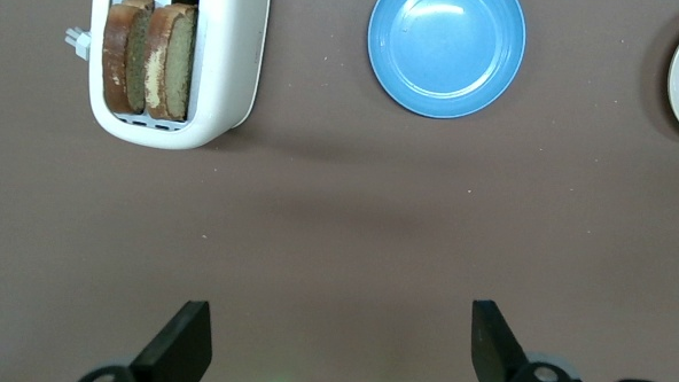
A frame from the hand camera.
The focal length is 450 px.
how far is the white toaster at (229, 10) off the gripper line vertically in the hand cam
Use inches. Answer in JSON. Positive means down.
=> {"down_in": -6.4}
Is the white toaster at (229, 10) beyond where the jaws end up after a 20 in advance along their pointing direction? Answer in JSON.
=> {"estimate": false}
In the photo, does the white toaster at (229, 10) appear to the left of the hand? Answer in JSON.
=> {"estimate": true}
